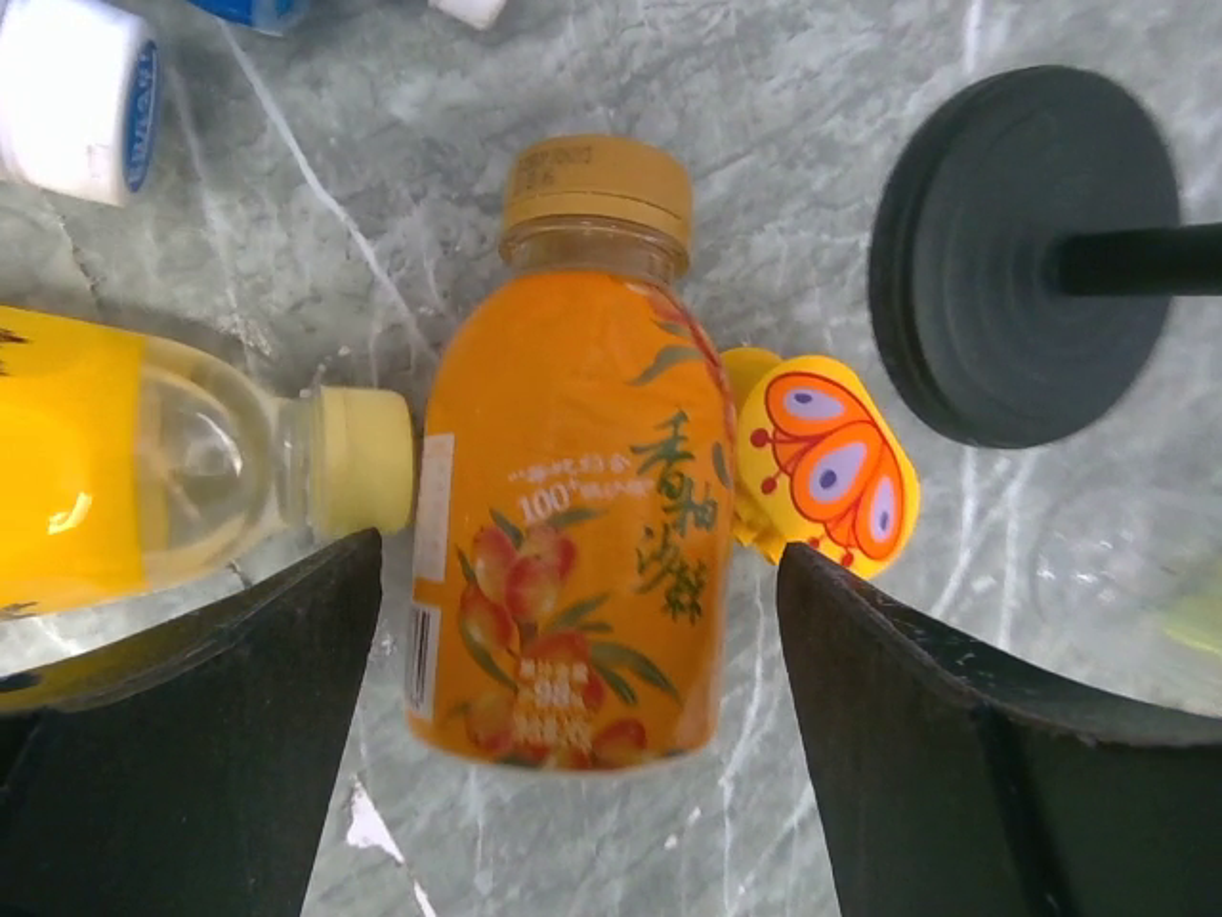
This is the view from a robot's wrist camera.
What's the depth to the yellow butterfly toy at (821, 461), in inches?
Roughly 7.0 in
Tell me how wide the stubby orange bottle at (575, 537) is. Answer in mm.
Roughly 59 mm
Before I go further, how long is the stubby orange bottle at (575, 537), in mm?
Roughly 115 mm
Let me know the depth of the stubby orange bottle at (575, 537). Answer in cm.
Roughly 12.3 cm
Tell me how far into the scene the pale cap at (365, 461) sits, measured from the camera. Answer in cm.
Roughly 14.0 cm
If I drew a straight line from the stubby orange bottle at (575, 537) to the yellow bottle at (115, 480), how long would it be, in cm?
Roughly 7.2 cm
